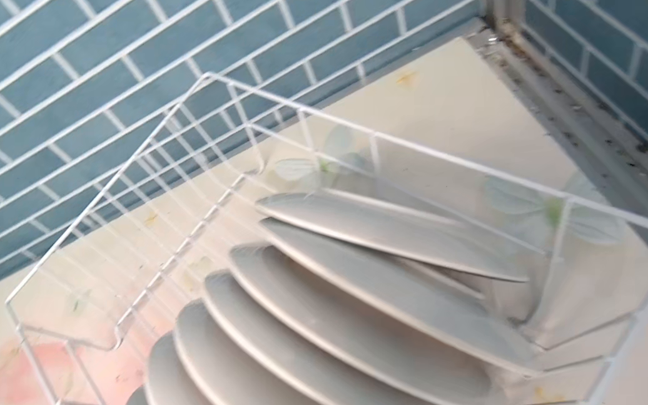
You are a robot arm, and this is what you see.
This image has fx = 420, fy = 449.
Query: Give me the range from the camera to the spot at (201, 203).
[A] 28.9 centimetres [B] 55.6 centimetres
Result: [B]
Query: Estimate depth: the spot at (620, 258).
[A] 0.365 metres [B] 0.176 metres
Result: [A]
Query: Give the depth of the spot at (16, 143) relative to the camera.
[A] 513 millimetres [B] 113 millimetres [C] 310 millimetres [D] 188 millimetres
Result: [A]
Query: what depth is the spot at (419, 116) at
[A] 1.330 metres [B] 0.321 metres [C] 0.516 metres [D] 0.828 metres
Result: [C]
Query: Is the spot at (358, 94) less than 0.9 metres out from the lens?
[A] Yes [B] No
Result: [A]
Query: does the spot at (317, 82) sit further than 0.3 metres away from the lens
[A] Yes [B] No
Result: [A]
